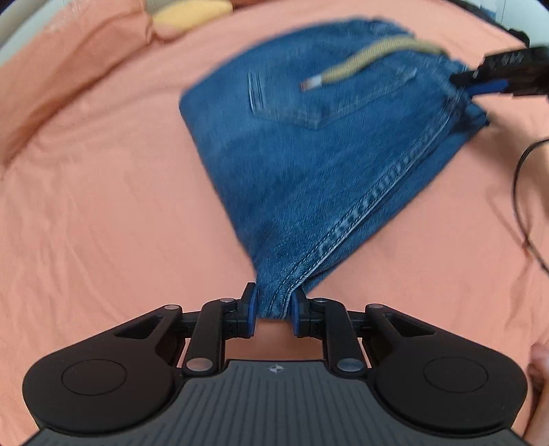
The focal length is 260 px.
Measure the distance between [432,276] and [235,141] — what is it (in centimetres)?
17.1

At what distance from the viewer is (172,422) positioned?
0.126ft

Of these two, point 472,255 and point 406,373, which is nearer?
point 406,373

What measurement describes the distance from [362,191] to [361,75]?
0.12 metres

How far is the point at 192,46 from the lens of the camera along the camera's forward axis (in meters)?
0.38

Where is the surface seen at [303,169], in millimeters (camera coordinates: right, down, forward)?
(19, -39, 167)

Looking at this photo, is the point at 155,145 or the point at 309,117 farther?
the point at 155,145

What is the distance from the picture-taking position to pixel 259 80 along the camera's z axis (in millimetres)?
211

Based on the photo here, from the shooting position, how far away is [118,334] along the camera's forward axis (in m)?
0.07

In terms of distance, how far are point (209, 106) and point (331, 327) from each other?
224 millimetres

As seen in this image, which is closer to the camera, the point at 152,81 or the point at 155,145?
the point at 155,145

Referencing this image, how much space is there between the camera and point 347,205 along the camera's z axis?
0.499 feet

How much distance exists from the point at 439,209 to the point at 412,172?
0.105 feet

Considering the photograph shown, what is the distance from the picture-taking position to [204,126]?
0.22m

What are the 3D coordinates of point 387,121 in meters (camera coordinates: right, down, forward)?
(0.085, -0.080, 0.166)

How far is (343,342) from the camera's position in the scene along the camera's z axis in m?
0.07

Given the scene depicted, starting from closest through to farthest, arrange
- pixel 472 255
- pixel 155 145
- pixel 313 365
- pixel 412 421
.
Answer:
pixel 412 421 → pixel 313 365 → pixel 472 255 → pixel 155 145

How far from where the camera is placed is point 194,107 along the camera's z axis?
23.5cm

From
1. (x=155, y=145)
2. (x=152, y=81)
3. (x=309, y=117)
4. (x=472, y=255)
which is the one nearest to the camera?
(x=472, y=255)

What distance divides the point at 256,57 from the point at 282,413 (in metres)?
0.28

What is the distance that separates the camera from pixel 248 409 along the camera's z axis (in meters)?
0.04

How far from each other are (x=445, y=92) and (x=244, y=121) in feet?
0.59

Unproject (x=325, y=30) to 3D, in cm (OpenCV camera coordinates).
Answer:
(5.7, -22.7, 22.5)
